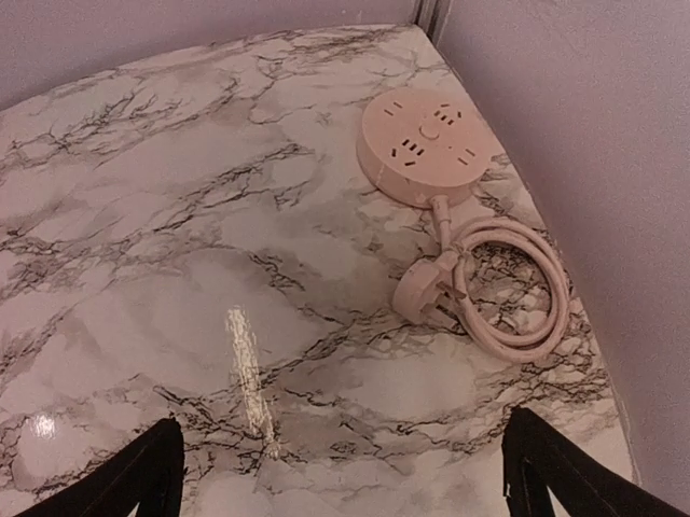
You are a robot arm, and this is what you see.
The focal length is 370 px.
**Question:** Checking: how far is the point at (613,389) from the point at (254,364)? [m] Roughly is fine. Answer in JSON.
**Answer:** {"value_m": 0.26}

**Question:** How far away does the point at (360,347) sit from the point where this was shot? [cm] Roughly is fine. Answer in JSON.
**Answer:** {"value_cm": 22}

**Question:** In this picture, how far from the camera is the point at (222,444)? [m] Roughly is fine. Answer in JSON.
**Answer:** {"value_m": 0.19}

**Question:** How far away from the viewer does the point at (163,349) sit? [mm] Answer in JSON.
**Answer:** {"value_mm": 206}

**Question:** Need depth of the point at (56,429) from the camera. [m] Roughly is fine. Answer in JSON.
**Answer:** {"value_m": 0.17}

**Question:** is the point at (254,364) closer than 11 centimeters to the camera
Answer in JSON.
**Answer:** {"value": false}

